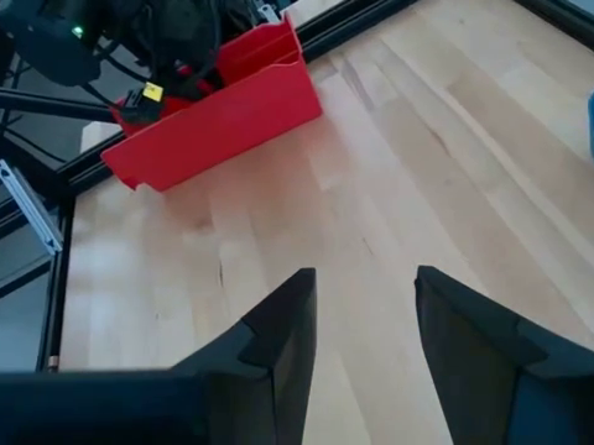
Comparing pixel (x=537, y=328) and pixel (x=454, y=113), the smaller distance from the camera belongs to pixel (x=537, y=328).
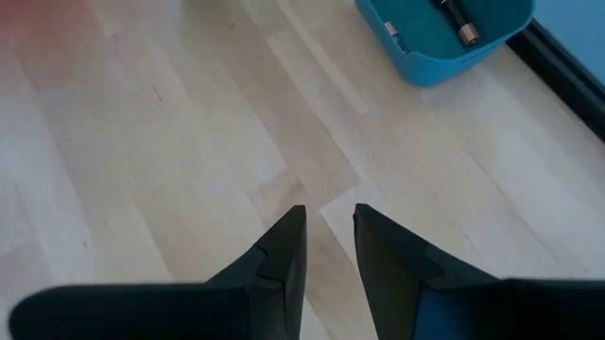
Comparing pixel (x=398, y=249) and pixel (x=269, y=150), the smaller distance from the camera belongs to pixel (x=398, y=249).
